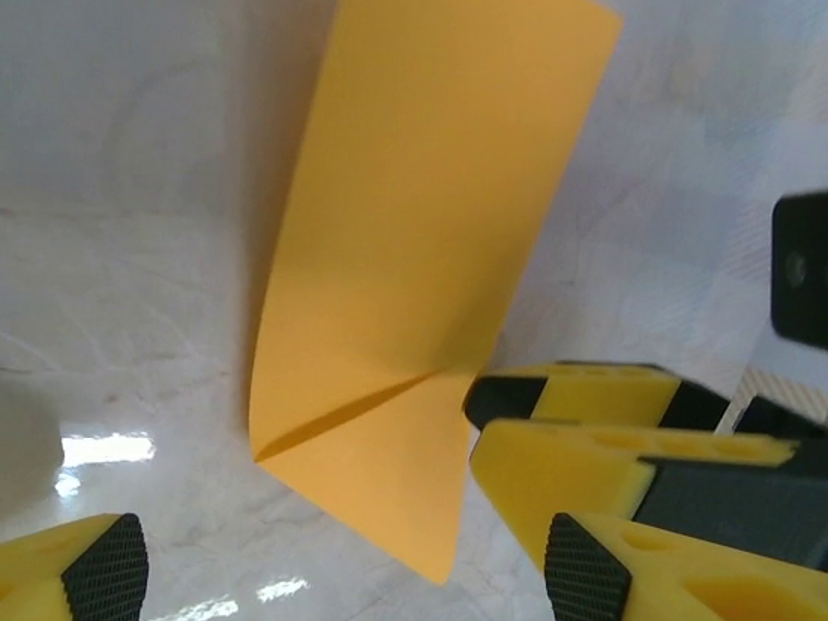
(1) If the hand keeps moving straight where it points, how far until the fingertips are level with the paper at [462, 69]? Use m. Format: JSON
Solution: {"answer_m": 0.072}
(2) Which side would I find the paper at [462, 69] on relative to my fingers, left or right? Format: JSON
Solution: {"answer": "right"}
